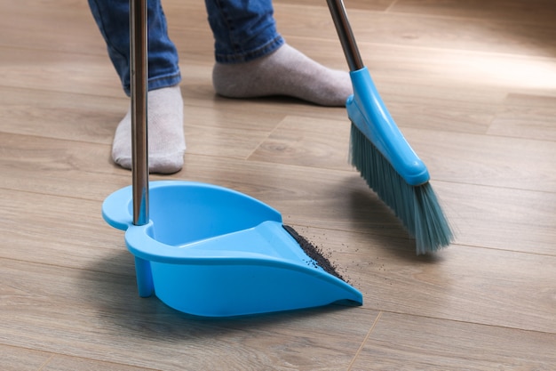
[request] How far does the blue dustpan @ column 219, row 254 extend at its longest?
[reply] 0.32 meters
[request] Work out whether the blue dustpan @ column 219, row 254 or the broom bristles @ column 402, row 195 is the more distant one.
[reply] the broom bristles
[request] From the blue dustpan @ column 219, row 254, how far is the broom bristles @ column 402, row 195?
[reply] 0.33 meters
